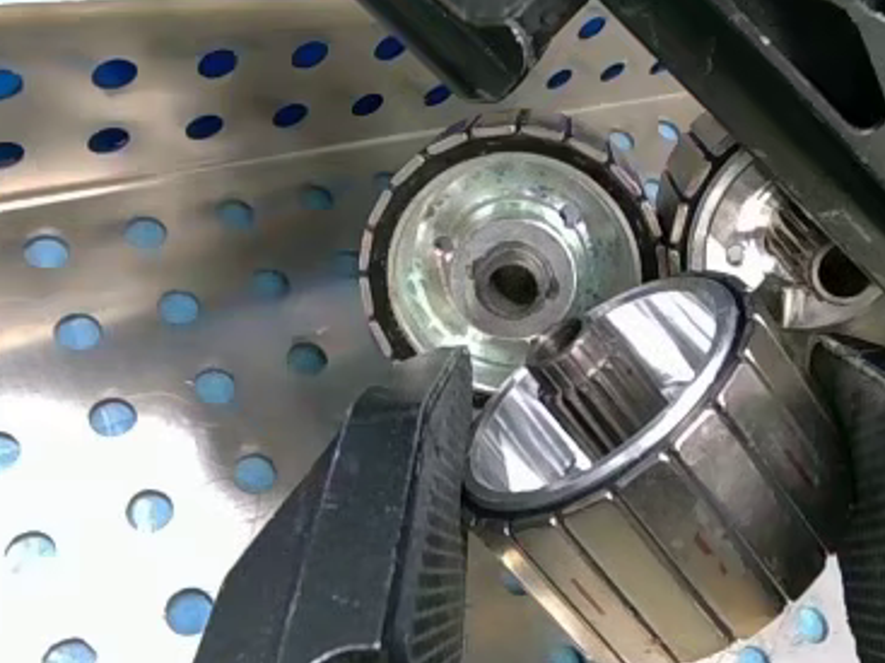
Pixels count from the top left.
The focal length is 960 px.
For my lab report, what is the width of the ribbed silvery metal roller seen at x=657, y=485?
1.3 inches
